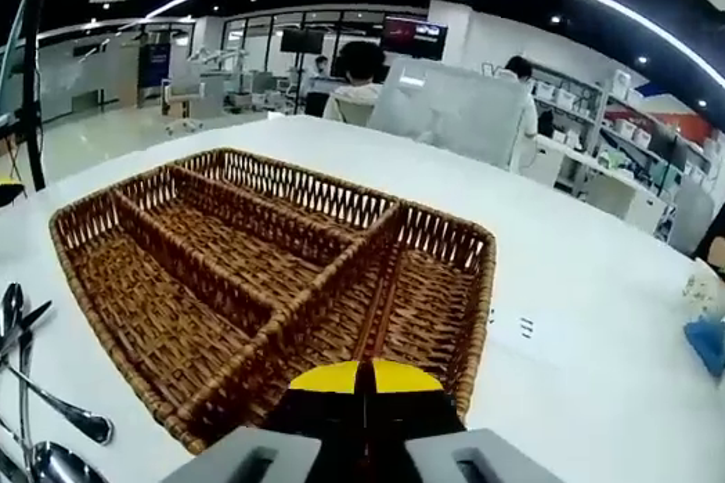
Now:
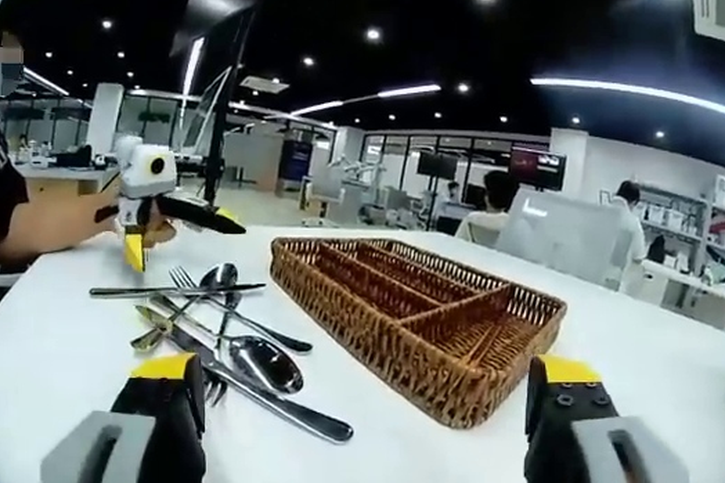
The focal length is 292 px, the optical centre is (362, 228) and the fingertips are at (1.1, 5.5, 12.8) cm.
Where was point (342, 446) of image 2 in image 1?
out of view
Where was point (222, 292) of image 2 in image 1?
[15, 339]
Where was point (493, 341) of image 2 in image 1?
[386, 322]
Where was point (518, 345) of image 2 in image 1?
[426, 318]
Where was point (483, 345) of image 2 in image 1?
[372, 339]
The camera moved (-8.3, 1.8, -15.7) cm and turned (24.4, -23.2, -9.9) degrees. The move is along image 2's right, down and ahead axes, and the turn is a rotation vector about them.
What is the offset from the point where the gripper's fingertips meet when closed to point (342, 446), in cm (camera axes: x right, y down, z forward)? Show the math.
Match in image 1: out of view, so can't triangulate
Estimated depth ≈ 15.2 cm
Right of the camera ≈ -1.3 cm
Down from the camera ≈ 14.3 cm
Offset = (right, down, depth) - fingertips = (-1.3, 14.3, 15.2) - (1.1, 5.5, 12.8) = (-2.4, 8.8, 2.4) cm
Between the fingers? no
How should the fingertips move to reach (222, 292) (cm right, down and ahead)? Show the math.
Match in image 1: (15, 339)
Lens distortion: significant, but it mostly cancels in the depth
With the camera's turn undone = (15, 339) rotated by (-24.4, 23.2, 9.9) degrees = (159, 396)
Parallax in y = 396 - 292 = 104 px
Pixels from centre = 396 - 228 = 168 px
Depth = (focal length * move down - pixels from centre * move ahead) / parallax = (292 * 1.8 - 168 * (-15.7)) / 104 = (525.6 - (-2637.6)) / 104 = 3163.2 / 104 = 30.4 cm
Right of the camera ≈ -16.2 cm
Down from the camera ≈ 7.5 cm
Offset = (right, down, depth) - fingertips = (-16.2, 7.5, 30.4) - (1.1, 5.5, 12.8) = (-17.3, 2.0, 17.6) cm
Between the fingers? no
